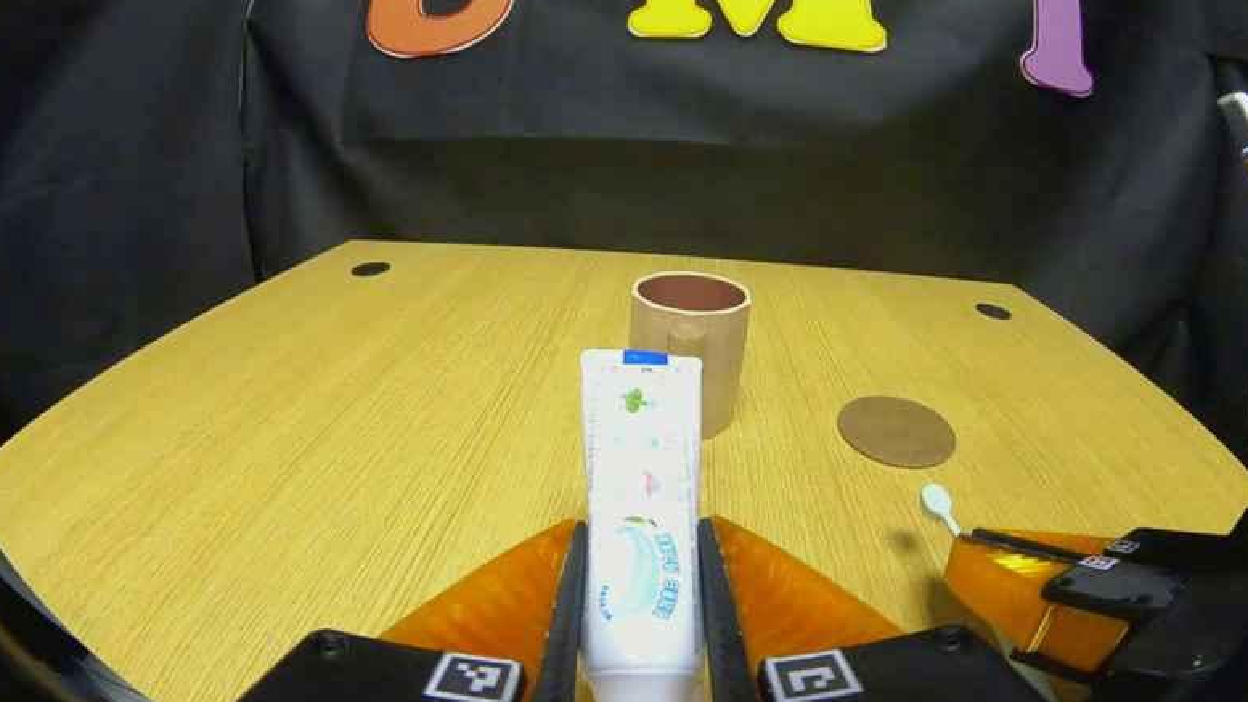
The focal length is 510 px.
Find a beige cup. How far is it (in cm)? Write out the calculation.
Location: (677, 322)
Edge pixels: (629, 344), (741, 362)
Span in pixels = sqrt((741 - 629)^2 + (362 - 344)^2) = 113 px
Actual span: about 6.6 cm
Depth = focal length * actual span / span in pixels = 510 * 6.6 / 113 = 29.8 cm
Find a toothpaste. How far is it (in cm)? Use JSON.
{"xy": [641, 386], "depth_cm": 14.3}
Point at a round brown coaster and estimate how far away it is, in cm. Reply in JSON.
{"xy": [890, 426], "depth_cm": 31.6}
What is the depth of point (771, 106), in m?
0.562
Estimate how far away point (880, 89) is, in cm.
52.8
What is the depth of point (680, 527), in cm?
12.5
